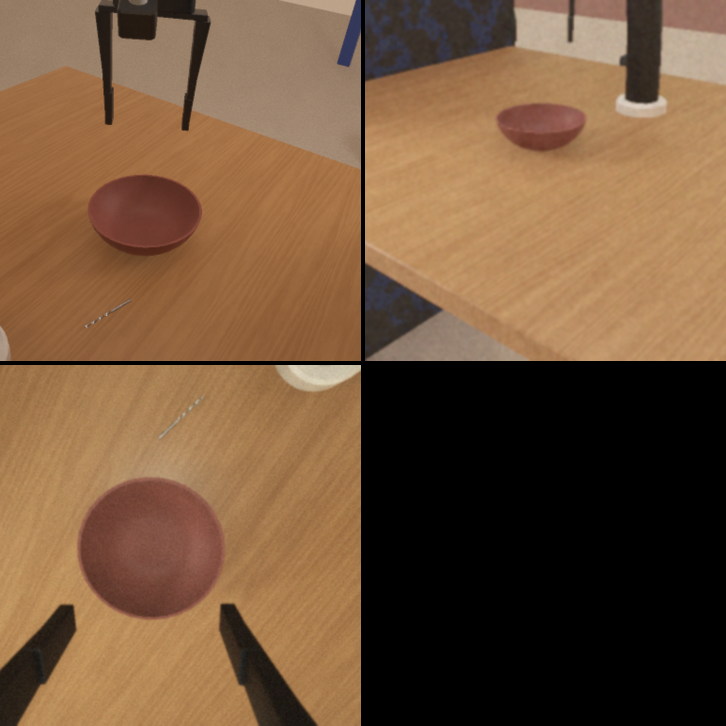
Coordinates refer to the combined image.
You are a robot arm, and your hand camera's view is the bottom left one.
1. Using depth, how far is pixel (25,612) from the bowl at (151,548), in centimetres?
17.3 cm
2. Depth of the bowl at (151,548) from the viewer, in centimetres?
28.2 cm
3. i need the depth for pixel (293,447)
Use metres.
0.271 m
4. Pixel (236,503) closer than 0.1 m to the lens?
Nope
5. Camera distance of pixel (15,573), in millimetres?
280 mm
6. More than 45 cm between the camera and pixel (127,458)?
Nope
